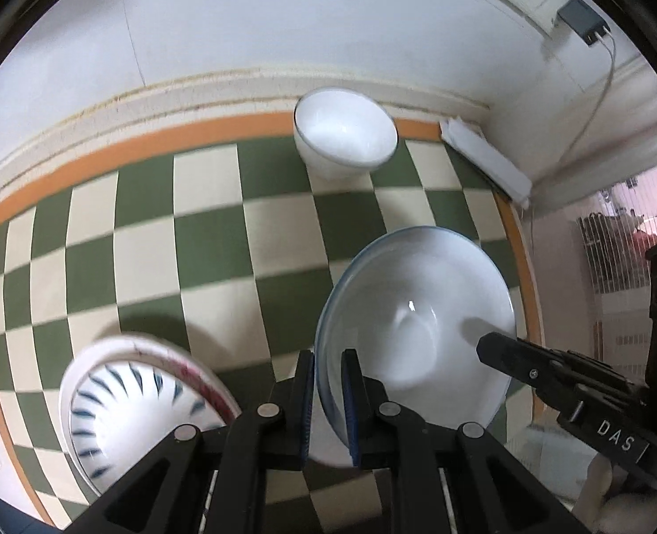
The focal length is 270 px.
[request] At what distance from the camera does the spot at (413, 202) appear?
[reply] 325mm
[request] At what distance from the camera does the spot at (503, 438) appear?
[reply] 293mm
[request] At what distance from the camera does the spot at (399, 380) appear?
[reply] 149mm
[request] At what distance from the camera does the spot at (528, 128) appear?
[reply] 345mm
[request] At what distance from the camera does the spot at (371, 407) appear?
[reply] 69mm
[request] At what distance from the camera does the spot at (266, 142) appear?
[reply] 290mm
